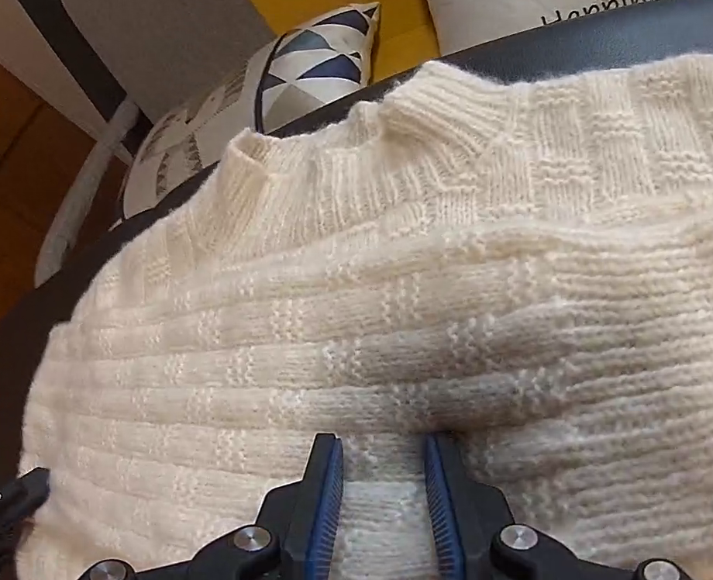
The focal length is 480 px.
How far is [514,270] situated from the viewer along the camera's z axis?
0.396 ft

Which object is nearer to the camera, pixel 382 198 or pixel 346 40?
pixel 382 198

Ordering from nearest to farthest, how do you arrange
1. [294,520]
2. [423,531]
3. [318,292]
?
[294,520] → [423,531] → [318,292]

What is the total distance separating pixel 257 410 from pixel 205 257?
0.105 m

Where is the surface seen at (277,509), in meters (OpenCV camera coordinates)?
(-0.016, 0.044, 0.088)

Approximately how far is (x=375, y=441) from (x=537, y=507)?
4.8 cm

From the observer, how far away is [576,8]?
0.392 m

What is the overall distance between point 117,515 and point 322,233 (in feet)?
0.487

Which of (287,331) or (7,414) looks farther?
(7,414)

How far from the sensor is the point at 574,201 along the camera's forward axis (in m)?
0.138

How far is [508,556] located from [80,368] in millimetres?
254

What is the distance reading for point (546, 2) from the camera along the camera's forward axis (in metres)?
0.405

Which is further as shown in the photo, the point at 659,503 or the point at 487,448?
the point at 487,448

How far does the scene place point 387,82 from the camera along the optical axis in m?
0.269

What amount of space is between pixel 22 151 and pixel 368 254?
4.946ft

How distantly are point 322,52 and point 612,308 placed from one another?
1.979ft

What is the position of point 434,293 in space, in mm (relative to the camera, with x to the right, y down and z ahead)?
(22, 1, 132)

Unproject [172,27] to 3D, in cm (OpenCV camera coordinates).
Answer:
(-35.5, -50.3, 76.4)

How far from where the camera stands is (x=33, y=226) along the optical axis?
1172 millimetres

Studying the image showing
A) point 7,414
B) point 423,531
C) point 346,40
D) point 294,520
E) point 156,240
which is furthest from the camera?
point 346,40

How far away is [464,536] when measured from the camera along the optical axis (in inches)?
3.07

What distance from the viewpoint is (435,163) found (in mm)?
176

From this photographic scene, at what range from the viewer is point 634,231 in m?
0.114
